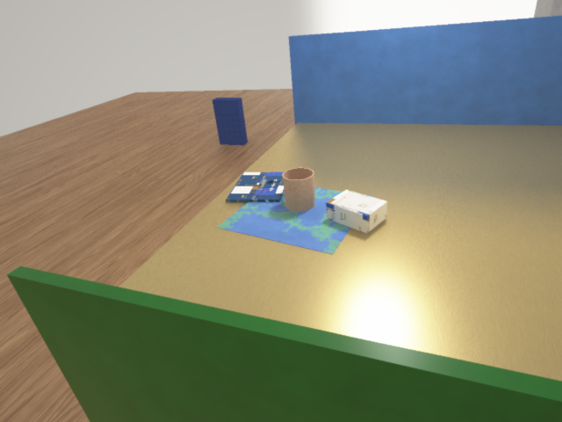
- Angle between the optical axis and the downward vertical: 61 deg
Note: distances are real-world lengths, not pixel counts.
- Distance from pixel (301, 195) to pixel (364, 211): 15.8 centimetres
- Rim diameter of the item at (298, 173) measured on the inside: 6.9 centimetres
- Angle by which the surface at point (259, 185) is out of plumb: 90 deg
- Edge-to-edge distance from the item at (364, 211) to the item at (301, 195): 5.8 centimetres
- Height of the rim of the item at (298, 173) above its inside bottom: 7.9 centimetres
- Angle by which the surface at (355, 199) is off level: 0 deg
